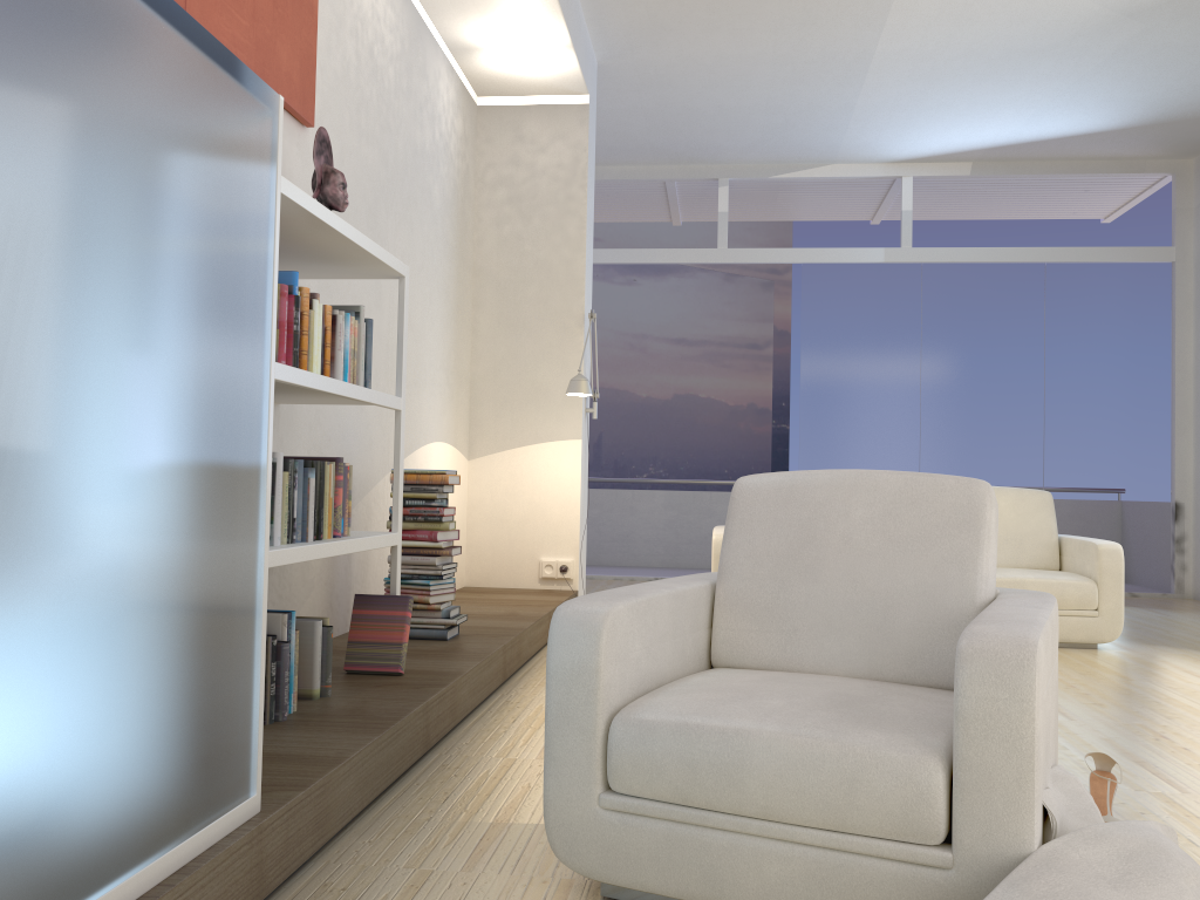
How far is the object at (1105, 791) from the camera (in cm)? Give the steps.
Edges: (1100, 752), (1109, 821)
Actual size ≈ 17.4 cm
Size in pixels = √((1109 - 1100)² + (821 - 752)²) = 70 px
Focal length ≈ 1040 px
Distance = focal length · actual size / size in pixels = 1040 · 17.4 / 70 = 258.5 cm
